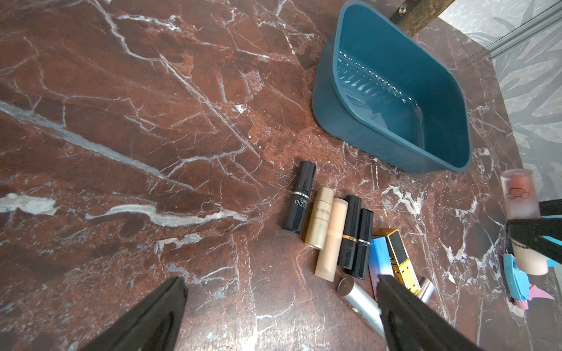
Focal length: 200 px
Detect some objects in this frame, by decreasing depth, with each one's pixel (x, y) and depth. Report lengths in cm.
1. blue plastic basket: [376, 91]; 32.7 cm
2. silver metallic tube: [427, 288]; 25.0 cm
3. yellow and black box: [403, 271]; 24.2 cm
4. light blue box: [379, 262]; 23.2 cm
5. black lipstick tube: [359, 270]; 21.9 cm
6. black lipstick tube: [347, 250]; 21.9 cm
7. black lipstick tube: [299, 197]; 20.7 cm
8. silver metallic tube: [359, 301]; 20.7 cm

